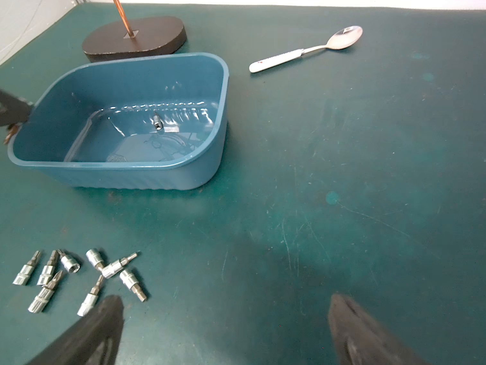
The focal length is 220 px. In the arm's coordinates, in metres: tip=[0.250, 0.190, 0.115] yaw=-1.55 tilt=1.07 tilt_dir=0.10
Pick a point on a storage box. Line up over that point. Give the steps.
Storage box: at (124, 174)
Going straight down, the gripper lands at: (244, 329)
Error right in the picture ≈ -0.111 m
Error up in the picture ≈ 0.123 m
Picture right, in the arm's axes = (cos(yaw), sin(yaw)) = (cos(-1.55), sin(-1.55)) = (0.021, -1.000)
Picture up, in the arm's axes = (-sin(yaw), cos(yaw)) = (1.000, 0.021)
Move = error right * picture right + error up * picture up = -0.111 * (0.021, -1.000) + 0.123 * (1.000, 0.021) = (0.121, 0.114) m
Target = tip + move = (0.250, 0.190) + (0.121, 0.114) = (0.371, 0.304) m
Length of the move = sqrt(0.121^2 + 0.114^2) = 0.166 m
Lined up before moving (within 0.02 m)? 0.166 >= 0.02, so no
